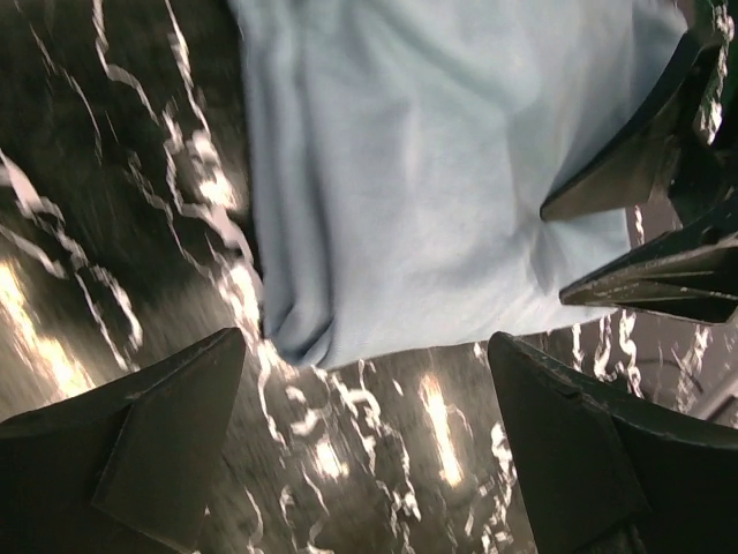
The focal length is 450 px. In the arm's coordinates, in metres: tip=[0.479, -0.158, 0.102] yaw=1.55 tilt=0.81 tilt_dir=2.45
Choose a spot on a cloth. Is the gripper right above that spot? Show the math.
Cloth: pixel (416, 126)
Going straight down, the gripper lands at: (280, 287)
Gap right in the image ≈ 0.063 m
Gap up in the image ≈ 0.073 m
Image right, in the arm's axes = (cos(yaw), sin(yaw)) = (cos(1.55), sin(1.55)) = (0.021, 1.000)
Image up, in the arm's axes = (-sin(yaw), cos(yaw)) = (-1.000, 0.021)
Move = gap right * image right + gap up * image up = 0.063 * (0.021, 1.000) + 0.073 * (-1.000, 0.021) = (-0.072, 0.065) m
Target = tip + move = (0.479, -0.158) + (-0.072, 0.065) = (0.407, -0.093) m
Length of the move = sqrt((-0.072)^2 + 0.065^2) = 0.097 m
Lined up (within 0.02 m)? 0.097 >= 0.02, so no
